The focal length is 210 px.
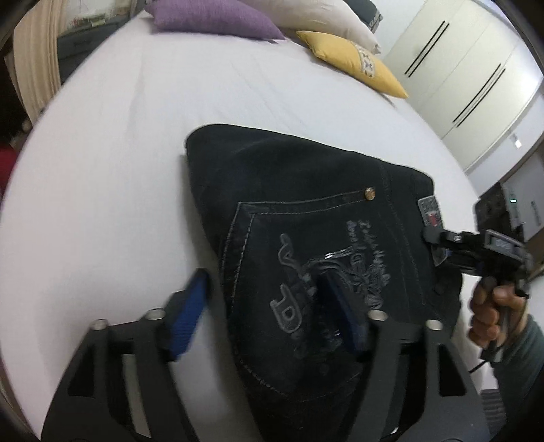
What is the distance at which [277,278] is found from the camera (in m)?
0.098

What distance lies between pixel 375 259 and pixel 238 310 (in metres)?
0.096

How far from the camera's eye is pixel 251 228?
10.2 cm

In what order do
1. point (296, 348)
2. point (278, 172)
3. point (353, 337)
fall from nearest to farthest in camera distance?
point (353, 337) → point (296, 348) → point (278, 172)

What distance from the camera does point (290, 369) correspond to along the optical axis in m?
0.085

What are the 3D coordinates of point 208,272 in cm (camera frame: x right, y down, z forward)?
(-3.5, 2.8, 11.0)

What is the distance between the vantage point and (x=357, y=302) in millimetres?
81

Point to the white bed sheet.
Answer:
[119, 152]

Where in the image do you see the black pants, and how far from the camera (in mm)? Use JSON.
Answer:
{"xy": [306, 210], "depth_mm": 125}

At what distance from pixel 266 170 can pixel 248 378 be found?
0.380ft

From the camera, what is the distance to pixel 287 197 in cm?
12.3

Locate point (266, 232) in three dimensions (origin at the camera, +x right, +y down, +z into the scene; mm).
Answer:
(-2, 5, 106)

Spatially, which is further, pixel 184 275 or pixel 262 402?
pixel 184 275

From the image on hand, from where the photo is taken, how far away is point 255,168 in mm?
123

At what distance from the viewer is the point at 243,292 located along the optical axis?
0.090 metres

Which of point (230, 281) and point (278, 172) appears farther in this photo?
point (278, 172)

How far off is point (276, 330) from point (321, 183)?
0.094 metres

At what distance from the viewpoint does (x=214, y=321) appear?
0.336 ft

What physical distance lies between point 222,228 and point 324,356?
8.8cm

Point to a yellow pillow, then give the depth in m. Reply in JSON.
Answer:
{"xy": [357, 61], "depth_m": 0.494}

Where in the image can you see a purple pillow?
(211, 16)
